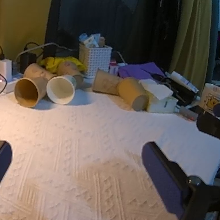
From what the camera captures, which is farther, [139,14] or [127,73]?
[139,14]

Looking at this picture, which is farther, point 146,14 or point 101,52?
point 146,14

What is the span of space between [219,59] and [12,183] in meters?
1.93

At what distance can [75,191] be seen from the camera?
221mm

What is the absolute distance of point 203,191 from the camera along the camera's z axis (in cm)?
7.0

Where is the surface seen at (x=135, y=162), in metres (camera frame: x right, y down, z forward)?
(0.047, 0.093, 0.298)

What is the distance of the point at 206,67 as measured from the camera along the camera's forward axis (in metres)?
1.08

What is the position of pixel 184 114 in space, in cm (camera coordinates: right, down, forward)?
(21.6, 1.5, 47.0)

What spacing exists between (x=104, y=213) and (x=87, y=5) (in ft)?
2.54

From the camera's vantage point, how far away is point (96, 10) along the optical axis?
2.413 ft

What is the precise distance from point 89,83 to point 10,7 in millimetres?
357

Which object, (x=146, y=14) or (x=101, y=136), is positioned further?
(x=146, y=14)

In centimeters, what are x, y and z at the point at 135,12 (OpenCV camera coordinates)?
(19.1, -61.9, 99.9)

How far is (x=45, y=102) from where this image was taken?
0.42 meters

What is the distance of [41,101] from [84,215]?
310 mm

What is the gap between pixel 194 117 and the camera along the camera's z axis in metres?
0.46

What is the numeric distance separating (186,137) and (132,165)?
0.591 feet

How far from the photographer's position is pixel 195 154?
342 millimetres

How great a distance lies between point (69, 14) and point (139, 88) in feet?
1.45

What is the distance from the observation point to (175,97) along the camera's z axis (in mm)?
560

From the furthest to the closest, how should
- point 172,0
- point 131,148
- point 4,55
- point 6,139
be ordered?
point 172,0 > point 4,55 > point 131,148 > point 6,139

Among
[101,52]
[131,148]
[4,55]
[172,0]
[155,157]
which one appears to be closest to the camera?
[155,157]

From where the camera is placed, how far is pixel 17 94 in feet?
1.25
